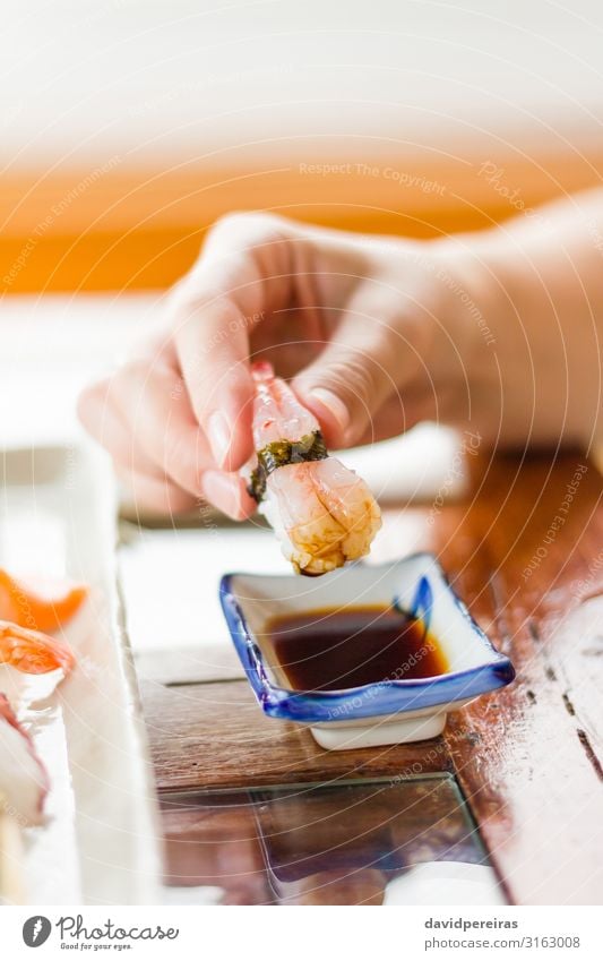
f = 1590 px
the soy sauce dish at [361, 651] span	8.6cm
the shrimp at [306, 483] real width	2.8cm
